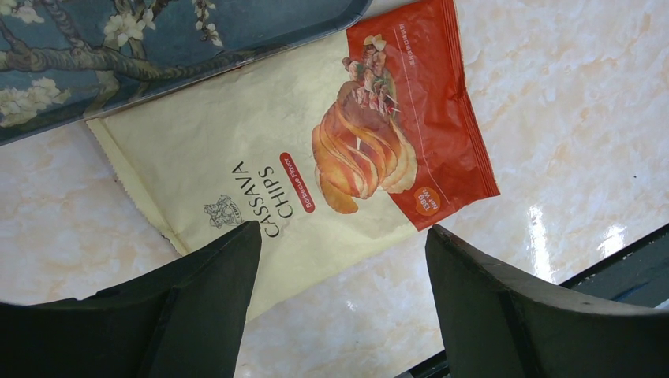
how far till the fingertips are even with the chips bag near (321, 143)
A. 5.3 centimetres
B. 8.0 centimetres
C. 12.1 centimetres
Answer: C
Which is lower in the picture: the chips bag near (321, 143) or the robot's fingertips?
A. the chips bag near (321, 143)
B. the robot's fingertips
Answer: B
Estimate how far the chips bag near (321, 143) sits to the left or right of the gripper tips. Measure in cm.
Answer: Left by 1.5 centimetres
